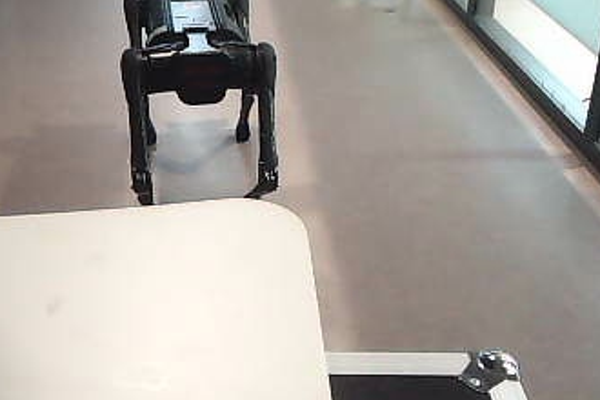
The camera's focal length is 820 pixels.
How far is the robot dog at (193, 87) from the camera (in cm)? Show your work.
Actual size ≈ 29.1 cm
Opposite edges: (126, 92), (273, 83)
Apparent size = √((273 - 126)² + (92 - 83)²) = 147 px
Distance from the camera = focal length × actual size / apparent size = 820 × 29.1 / 147 = 162.3 cm
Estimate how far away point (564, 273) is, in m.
1.690
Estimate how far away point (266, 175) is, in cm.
164.9
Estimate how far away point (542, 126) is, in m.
2.299
